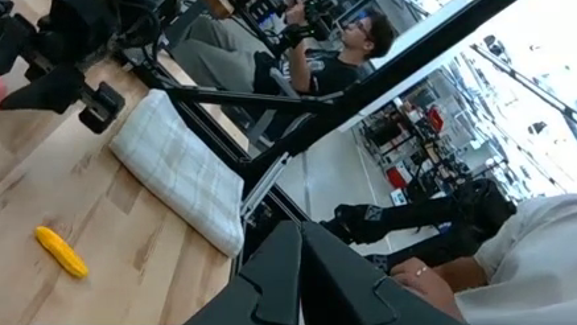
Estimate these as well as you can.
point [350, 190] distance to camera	428.1 cm
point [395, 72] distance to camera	77.0 cm
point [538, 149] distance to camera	459.4 cm
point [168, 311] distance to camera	49.1 cm
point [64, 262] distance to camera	40.4 cm
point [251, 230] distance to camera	87.8 cm
